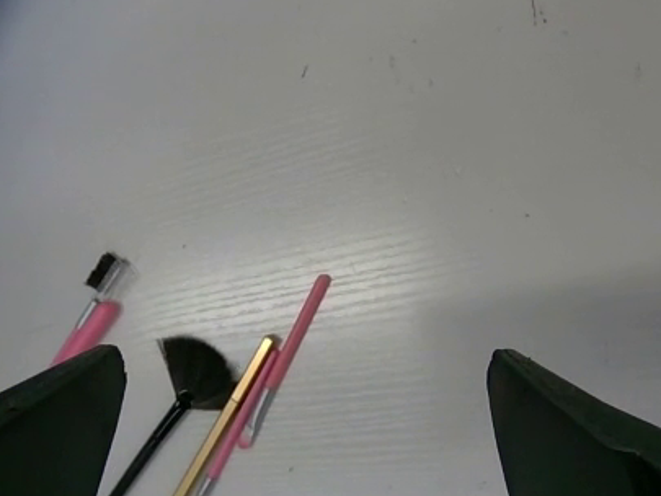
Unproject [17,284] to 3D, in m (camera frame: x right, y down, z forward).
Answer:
(-0.194, 0.023, 0.394)

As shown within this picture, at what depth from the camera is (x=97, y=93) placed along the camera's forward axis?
37.9 centimetres

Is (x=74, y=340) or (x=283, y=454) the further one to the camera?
(x=74, y=340)

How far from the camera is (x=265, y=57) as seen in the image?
13.64 inches

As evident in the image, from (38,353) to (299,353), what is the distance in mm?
171

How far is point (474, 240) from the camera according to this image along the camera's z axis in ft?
1.018

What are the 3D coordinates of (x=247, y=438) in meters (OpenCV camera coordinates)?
(-0.045, 0.103, 0.342)

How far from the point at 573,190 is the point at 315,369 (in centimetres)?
15.4

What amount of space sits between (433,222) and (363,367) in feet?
0.267

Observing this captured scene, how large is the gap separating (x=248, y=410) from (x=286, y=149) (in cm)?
14.1

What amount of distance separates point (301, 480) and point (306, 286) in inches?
4.06

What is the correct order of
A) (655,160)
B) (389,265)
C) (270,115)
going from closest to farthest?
1. (655,160)
2. (389,265)
3. (270,115)

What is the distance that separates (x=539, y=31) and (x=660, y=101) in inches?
2.49

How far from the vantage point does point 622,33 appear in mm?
293

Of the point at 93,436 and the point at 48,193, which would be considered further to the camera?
the point at 48,193

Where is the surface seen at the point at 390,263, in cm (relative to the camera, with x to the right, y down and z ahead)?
(3.0, 0.8, 32.2)

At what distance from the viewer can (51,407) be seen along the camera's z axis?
4.39 inches

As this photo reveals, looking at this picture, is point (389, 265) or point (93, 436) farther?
point (389, 265)

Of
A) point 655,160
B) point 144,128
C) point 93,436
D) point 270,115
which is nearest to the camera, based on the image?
point 93,436

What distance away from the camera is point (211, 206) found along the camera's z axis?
1.162ft

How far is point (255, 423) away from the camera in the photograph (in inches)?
13.41

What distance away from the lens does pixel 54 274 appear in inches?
15.16

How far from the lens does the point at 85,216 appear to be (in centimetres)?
37.9
